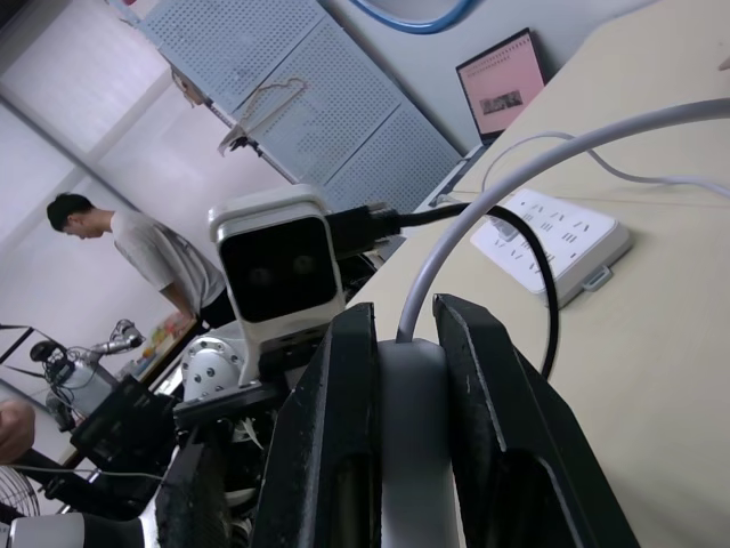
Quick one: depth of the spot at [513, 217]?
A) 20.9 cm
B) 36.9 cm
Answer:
A
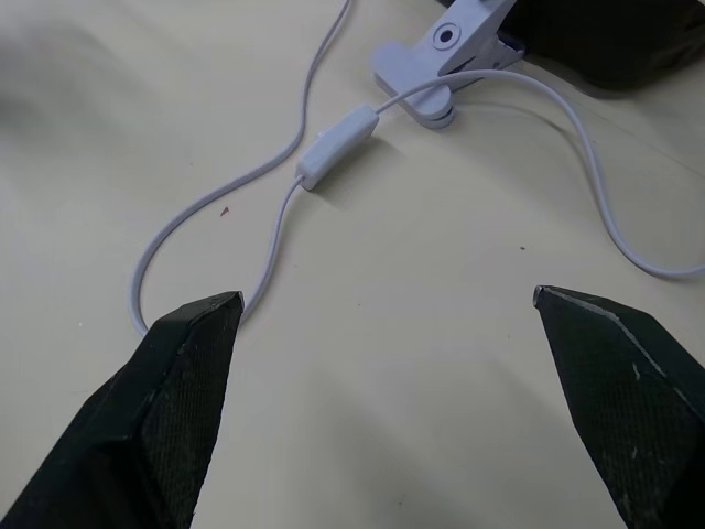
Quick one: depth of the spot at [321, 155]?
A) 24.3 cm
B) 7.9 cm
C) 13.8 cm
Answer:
A
